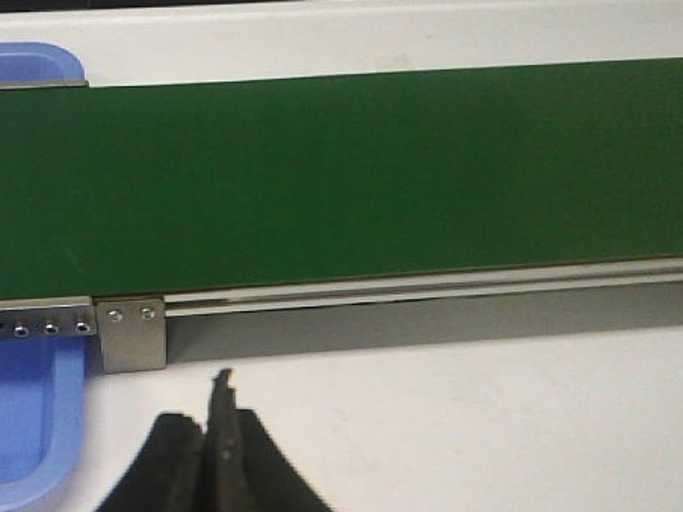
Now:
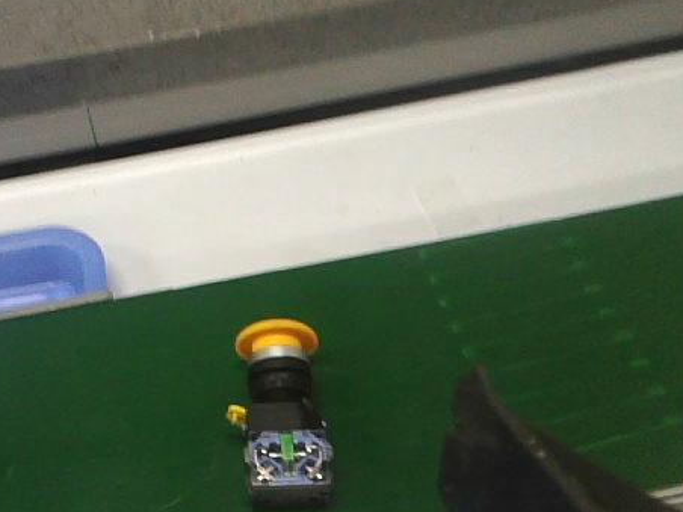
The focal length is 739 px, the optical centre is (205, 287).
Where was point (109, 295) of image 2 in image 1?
[86, 83]
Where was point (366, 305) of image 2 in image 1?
[313, 114]
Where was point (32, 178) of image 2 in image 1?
[23, 12]
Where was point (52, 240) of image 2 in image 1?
[35, 53]
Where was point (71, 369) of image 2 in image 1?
[45, 132]
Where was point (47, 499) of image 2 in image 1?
[13, 222]
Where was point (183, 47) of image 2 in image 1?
out of view
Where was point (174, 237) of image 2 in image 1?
[150, 75]
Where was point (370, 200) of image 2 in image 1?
[332, 65]
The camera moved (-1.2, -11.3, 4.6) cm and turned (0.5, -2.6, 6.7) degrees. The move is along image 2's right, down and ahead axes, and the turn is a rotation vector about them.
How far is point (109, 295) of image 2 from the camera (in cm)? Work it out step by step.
Match in image 1: (86, 83)
Lens distortion: small
Corrected for the turn = (86, 83) rotated by (-0.5, 2.6, -6.7) degrees = (98, 104)
Shift in y = 104 - 295 = -191 px
Pixels from centre = 104 - 287 = -183 px
Depth = (focal length * move down - pixels from centre * move ahead) / shift = (739 * (-11.3) - (-183) * 4.6) / (-191) = (-8350.7 - (-841.8)) / (-191) = -7508.9 / (-191) = 39.3 cm
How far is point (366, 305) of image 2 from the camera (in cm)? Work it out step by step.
Match in image 1: (313, 114)
Lens distortion: small
Corrected for the turn = (313, 114) rotated by (-0.5, 2.6, -6.7) degrees = (326, 106)
Shift in y = 106 - 305 = -199 px
Pixels from centre = 106 - 287 = -181 px
Depth = (focal length * move down - pixels from centre * move ahead) / shift = (739 * (-11.3) - (-181) * 4.6) / (-199) = (-8350.7 - (-832.6)) / (-199) = -7518.1 / (-199) = 37.8 cm
